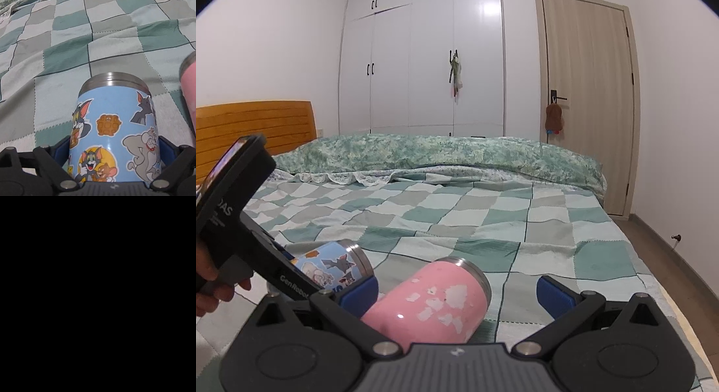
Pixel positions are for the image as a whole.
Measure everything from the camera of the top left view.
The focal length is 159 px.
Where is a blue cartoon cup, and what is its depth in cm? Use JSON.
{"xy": [114, 140], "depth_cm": 10.3}
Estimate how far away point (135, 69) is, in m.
0.25
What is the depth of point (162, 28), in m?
0.30
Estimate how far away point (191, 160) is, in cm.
8.0
